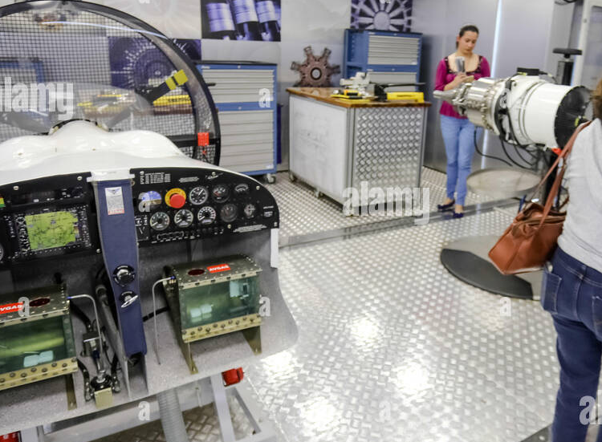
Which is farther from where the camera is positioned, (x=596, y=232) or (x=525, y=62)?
(x=525, y=62)

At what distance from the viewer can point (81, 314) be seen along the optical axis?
1.86 metres

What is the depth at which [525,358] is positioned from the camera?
8.54 feet

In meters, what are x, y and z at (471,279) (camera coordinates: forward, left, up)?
(3.44, -1.19, -0.41)

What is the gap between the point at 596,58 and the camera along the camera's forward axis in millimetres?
4668

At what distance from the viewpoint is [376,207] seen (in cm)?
486

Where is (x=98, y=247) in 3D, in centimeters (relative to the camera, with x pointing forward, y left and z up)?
(168, 59, -8)

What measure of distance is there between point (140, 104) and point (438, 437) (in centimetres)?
179

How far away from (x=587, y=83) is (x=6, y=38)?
4.95m

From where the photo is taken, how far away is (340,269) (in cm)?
363

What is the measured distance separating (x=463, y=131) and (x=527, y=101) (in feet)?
6.30

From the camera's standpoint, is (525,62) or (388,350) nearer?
(388,350)

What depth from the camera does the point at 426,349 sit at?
2699mm

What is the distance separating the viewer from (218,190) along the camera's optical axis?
1687mm

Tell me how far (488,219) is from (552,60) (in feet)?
5.37

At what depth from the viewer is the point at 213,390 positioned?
2.06 meters

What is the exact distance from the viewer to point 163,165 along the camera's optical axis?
5.33 feet

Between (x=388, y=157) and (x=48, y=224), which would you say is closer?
(x=48, y=224)

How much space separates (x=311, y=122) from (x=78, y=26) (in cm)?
340

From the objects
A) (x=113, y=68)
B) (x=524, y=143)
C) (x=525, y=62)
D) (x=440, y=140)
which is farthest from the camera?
(x=440, y=140)

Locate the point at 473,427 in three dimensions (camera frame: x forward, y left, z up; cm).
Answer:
(214, -76, -90)

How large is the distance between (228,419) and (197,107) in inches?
47.5

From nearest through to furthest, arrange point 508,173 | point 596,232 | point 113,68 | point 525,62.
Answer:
1. point 596,232
2. point 113,68
3. point 508,173
4. point 525,62
